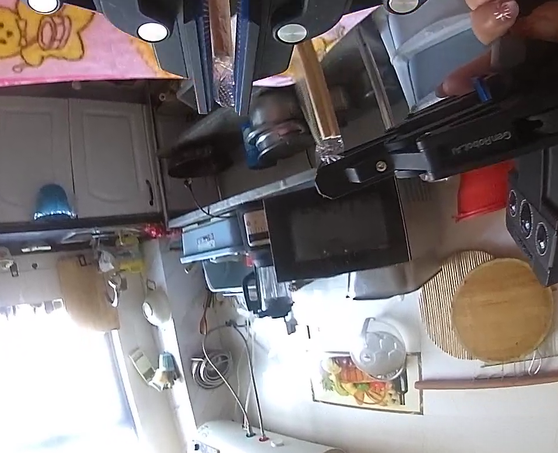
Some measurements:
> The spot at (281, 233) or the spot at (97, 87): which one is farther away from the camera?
the spot at (97, 87)
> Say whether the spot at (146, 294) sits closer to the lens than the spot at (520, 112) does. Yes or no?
no
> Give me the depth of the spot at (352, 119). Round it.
1.3 m
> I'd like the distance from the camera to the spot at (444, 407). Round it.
1.2 m
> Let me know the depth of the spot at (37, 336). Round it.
1.6 m
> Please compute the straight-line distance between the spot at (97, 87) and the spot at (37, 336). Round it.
1.4 m
